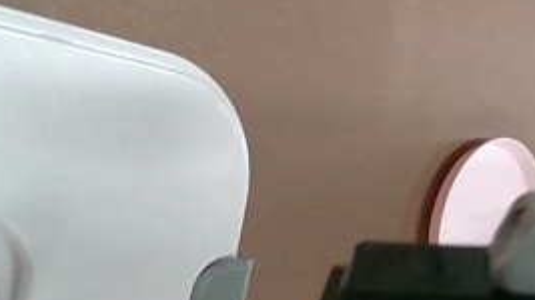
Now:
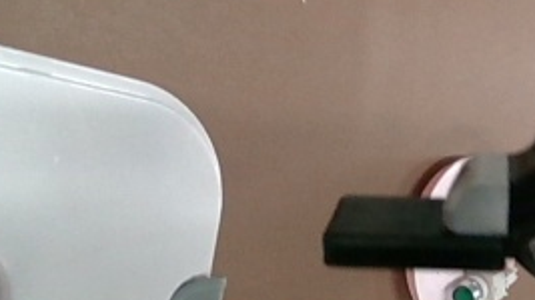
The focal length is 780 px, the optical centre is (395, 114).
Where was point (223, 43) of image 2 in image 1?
[247, 18]
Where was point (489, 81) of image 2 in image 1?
[516, 62]
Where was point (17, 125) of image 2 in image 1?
[38, 95]
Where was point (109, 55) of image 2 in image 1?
[130, 28]
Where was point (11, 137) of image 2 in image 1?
[32, 107]
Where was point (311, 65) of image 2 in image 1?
[336, 42]
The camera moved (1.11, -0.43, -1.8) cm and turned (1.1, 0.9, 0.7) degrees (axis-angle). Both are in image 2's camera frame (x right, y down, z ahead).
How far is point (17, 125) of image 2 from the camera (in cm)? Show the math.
In image 1: (38, 95)
Lens distortion: small
With the camera's turn undone = (38, 95) rotated by (-1.1, -0.9, -0.7) degrees = (23, 114)
Shift in y = 114 − 125 = -11 px
Pixels from centre = 114 − 114 = 0 px
Depth = (focal length × move down − pixels from centre × move ahead) ÷ shift = (780 × (-0.43) − 0 × (-1.8)) ÷ (-11) = (-335.4 − 0) ÷ (-11) = -335.4 ÷ (-11) = 30.5 cm
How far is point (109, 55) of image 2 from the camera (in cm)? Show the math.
In image 1: (130, 28)
Lens distortion: small
With the camera's turn undone = (130, 28) rotated by (-1.1, -0.9, -0.7) degrees = (116, 46)
Shift in y = 46 − 55 = -9 px, too small to triangulate
Estimated depth ≈ 49.6 cm
